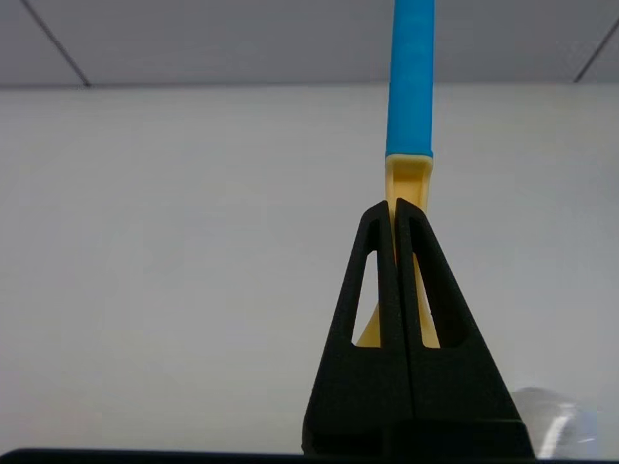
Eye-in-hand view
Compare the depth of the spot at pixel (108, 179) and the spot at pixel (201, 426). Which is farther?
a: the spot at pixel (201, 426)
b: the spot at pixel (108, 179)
b
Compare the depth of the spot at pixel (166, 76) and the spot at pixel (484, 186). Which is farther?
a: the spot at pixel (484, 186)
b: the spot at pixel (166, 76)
b
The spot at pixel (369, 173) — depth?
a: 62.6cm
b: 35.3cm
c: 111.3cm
b
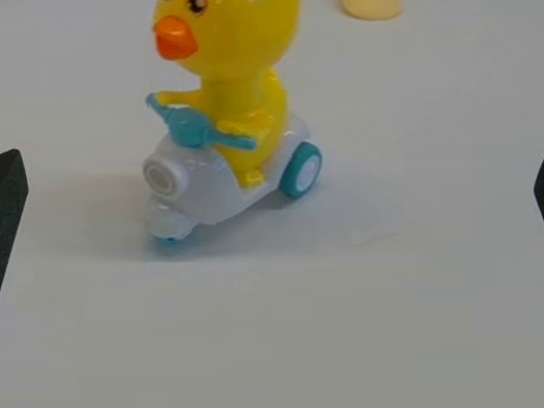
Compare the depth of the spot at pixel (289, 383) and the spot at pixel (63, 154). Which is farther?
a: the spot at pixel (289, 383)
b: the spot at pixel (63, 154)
b
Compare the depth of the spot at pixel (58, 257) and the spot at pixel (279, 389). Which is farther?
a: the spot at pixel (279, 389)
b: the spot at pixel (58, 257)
b
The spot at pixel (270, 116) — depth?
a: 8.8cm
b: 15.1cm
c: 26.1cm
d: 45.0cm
c
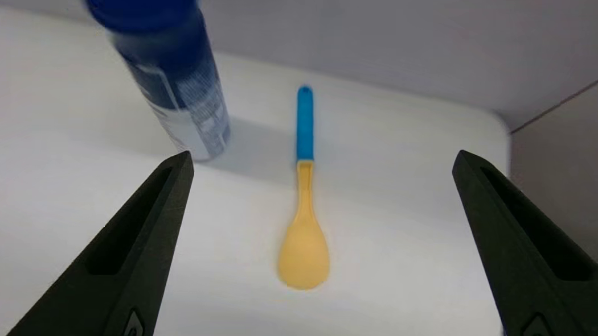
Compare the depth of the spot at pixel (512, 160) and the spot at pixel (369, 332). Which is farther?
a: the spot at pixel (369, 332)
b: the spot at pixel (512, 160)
b
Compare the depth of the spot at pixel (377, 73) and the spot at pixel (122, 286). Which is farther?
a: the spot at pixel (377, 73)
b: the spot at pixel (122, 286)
a
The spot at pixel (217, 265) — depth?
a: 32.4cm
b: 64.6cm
a
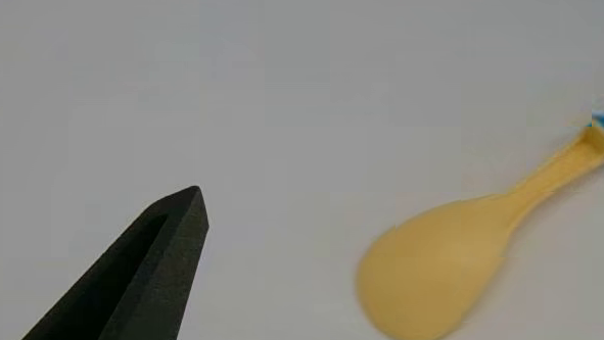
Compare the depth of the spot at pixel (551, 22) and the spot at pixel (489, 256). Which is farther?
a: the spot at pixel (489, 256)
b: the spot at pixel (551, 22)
b
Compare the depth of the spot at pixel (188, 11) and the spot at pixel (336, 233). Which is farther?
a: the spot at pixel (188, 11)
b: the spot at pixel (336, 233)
a
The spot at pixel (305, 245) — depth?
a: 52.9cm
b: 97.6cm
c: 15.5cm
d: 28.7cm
d
